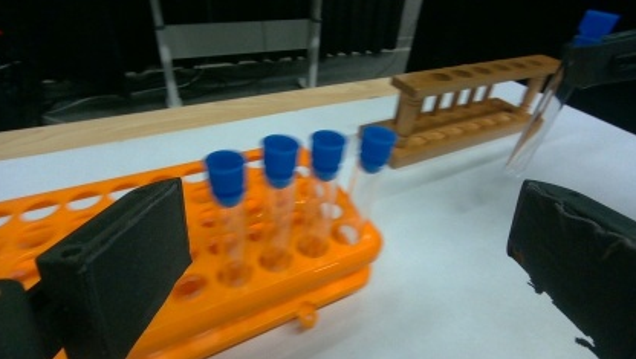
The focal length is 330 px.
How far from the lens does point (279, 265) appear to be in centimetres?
17.6

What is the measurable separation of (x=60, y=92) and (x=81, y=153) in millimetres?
1827

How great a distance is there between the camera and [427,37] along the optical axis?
1423 millimetres

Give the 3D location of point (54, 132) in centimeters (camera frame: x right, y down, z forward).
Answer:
(-30.3, -5.5, 37.7)

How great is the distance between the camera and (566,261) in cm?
7.0

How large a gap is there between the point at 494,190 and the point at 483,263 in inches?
3.99

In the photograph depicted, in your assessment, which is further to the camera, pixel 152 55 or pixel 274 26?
pixel 152 55

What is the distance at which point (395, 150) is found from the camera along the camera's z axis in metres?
0.339

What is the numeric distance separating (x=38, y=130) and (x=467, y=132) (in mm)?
491

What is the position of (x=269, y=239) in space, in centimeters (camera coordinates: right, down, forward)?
(-2.5, 3.0, 16.9)

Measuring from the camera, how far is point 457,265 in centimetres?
24.8

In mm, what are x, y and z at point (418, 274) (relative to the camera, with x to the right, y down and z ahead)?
(72, 68, 239)

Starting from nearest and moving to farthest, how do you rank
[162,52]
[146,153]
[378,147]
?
[378,147], [146,153], [162,52]

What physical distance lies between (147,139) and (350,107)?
0.809ft

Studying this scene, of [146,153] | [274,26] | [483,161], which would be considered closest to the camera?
[146,153]

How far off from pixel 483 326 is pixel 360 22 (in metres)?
2.502

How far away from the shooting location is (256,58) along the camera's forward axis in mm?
2194

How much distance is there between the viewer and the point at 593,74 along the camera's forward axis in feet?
0.639

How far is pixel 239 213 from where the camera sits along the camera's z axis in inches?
5.55

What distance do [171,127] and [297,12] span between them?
1.894 m

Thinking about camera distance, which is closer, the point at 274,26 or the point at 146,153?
the point at 146,153

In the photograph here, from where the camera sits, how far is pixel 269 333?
0.196 meters

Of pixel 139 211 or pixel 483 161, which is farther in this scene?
pixel 483 161
